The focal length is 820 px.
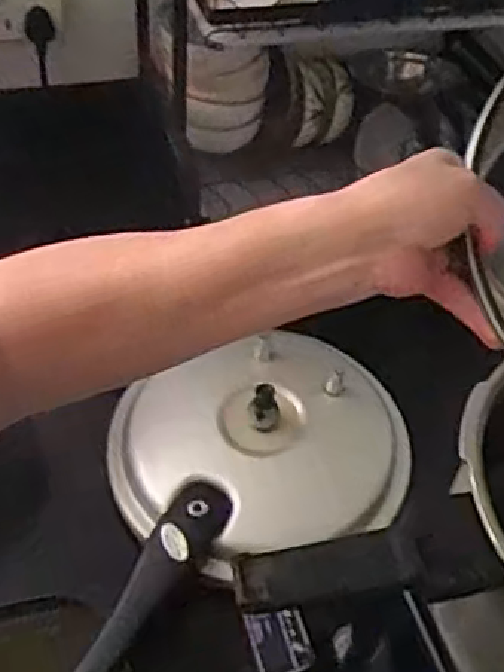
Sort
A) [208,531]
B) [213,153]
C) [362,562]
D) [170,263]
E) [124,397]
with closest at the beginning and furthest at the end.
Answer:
[170,263] < [362,562] < [208,531] < [124,397] < [213,153]

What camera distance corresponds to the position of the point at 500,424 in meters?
0.58

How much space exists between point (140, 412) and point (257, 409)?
0.11m

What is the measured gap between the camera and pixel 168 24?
83.4 centimetres

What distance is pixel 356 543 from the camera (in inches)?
18.85

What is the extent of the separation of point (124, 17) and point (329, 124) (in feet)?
0.91

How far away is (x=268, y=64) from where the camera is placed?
86.0cm

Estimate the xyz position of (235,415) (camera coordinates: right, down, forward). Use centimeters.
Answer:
(-1.4, 6.8, 72.5)

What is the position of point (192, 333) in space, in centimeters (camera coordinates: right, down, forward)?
(-3.1, -0.2, 43.6)

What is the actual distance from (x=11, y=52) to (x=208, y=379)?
407 millimetres

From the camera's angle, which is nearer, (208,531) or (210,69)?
(208,531)

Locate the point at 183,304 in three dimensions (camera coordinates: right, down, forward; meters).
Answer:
(-0.034, -0.017, 0.421)

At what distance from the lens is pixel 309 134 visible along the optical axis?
0.95m

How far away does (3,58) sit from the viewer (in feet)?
2.81

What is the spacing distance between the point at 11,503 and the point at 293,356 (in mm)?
288

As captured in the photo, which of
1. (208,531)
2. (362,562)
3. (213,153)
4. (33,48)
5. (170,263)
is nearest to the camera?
(170,263)

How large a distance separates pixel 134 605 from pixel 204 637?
9.10 inches

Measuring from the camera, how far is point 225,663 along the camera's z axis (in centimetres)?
82.7

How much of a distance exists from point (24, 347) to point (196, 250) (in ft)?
0.33

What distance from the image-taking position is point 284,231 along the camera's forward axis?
1.348ft

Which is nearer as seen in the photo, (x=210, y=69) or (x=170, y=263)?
(x=170, y=263)

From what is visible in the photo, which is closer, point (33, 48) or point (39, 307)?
point (39, 307)

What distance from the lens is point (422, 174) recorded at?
0.42m
